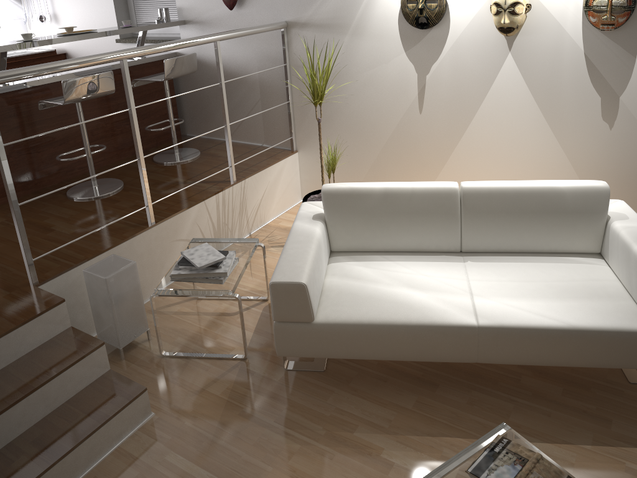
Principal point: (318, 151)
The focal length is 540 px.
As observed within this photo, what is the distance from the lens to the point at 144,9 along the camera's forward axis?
5209mm

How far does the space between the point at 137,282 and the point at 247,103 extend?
2149 mm

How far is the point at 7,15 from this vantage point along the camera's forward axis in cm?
591

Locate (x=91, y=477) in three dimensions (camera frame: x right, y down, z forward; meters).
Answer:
(-0.90, 1.28, 2.15)

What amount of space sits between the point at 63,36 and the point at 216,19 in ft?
3.98

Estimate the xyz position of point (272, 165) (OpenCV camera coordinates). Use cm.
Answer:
(-36, 11, 424)

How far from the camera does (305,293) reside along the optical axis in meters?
2.35

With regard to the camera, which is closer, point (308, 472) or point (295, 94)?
point (308, 472)

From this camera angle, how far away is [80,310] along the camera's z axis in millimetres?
2935

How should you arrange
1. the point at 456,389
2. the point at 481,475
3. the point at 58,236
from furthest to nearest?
the point at 58,236 → the point at 456,389 → the point at 481,475

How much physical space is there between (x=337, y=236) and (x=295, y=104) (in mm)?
1714

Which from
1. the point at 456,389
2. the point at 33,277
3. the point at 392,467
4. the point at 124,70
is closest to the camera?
the point at 392,467

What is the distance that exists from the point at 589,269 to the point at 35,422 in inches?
100

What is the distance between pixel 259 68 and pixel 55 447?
9.98 feet

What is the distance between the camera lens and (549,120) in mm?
3361

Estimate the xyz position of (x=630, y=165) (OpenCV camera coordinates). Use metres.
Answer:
(1.83, 0.08, 3.19)

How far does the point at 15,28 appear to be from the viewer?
600 centimetres

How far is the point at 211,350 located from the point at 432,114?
209 centimetres

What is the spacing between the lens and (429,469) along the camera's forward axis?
2085 mm

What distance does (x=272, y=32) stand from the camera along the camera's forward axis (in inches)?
169

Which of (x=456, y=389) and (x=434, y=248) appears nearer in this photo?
(x=456, y=389)

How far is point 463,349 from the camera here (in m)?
2.32

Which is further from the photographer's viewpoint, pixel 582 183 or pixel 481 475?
pixel 582 183
